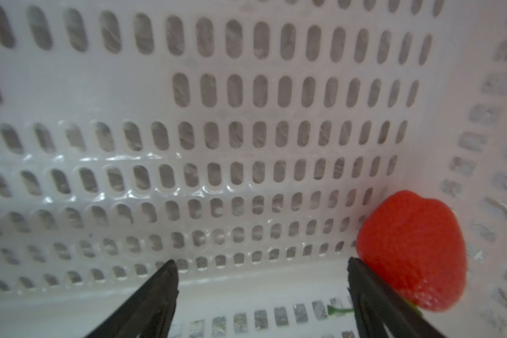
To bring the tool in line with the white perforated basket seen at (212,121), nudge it left.
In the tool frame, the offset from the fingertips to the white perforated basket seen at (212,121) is 22 mm to the left, 64 mm up and 17 mm forward.
